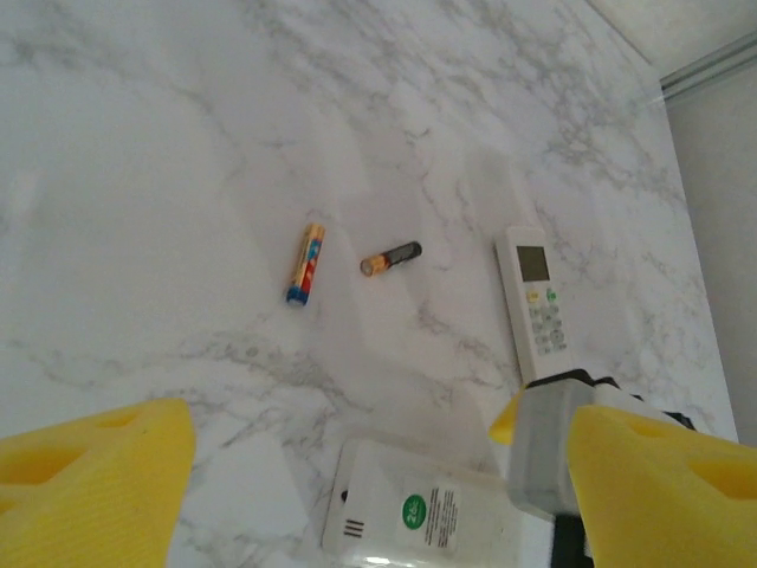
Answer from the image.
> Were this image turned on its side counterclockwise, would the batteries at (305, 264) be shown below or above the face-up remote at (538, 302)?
below
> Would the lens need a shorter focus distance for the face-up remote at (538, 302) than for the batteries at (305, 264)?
no
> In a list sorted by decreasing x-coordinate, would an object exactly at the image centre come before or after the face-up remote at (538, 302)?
after
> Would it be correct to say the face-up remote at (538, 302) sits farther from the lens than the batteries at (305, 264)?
yes
